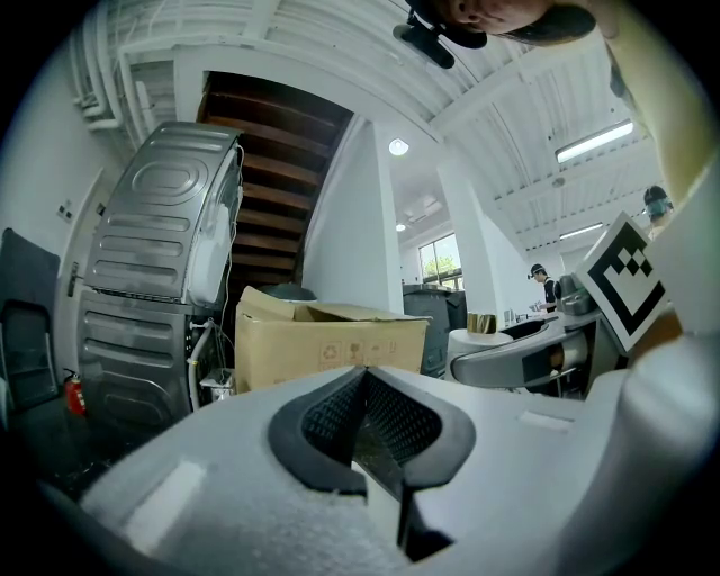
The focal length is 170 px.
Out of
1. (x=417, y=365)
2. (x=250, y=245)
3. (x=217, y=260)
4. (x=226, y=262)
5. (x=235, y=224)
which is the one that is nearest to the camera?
(x=417, y=365)

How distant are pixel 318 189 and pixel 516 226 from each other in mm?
4122

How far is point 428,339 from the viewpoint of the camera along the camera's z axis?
100.8cm

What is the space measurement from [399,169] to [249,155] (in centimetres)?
363.4

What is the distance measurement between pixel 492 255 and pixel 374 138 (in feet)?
4.178

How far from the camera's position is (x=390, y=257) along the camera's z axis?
0.841 metres

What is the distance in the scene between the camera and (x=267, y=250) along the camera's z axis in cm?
179.3

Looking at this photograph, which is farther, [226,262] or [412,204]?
[412,204]

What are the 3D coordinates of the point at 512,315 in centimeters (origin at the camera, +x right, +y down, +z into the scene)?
(355.4, 71.5, 322.9)

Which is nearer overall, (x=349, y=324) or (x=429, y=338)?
(x=349, y=324)

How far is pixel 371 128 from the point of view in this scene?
106.4 cm

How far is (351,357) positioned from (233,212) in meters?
1.058

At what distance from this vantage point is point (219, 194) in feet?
1.803

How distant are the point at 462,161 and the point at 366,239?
1544 millimetres

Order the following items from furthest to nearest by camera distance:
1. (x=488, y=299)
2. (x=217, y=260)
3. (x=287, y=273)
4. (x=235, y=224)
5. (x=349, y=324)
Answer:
(x=287, y=273) → (x=488, y=299) → (x=235, y=224) → (x=217, y=260) → (x=349, y=324)

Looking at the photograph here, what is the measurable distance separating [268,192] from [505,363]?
1.871m

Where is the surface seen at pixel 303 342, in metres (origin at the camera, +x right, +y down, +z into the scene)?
(-0.121, 0.117, 0.326)

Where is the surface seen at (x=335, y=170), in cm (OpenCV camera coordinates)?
(-28.9, -125.2, 162.8)

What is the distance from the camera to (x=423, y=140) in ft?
3.948

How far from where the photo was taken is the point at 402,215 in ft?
18.524

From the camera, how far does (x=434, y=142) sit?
1.214 m

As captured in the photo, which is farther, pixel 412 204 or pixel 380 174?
pixel 412 204

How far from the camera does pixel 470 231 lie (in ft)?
4.013
